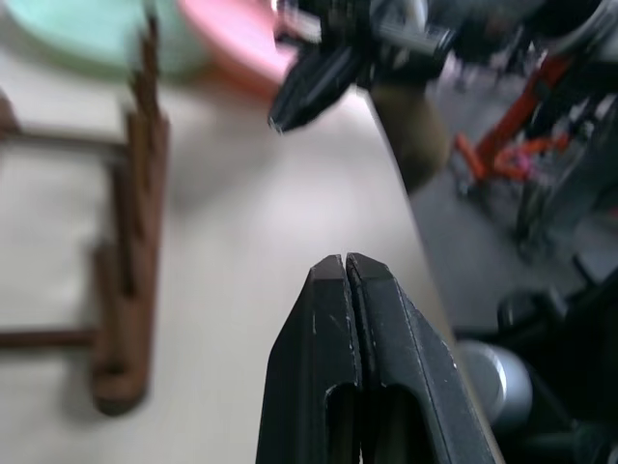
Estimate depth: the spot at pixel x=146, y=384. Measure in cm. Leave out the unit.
16.3

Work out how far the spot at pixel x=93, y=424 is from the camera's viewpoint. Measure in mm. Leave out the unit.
156

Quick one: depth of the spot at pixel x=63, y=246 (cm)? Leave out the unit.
20.7

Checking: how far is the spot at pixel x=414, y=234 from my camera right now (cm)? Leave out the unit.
30.3

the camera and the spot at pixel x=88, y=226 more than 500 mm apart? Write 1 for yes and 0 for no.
0

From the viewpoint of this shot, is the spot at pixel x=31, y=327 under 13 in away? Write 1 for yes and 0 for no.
1

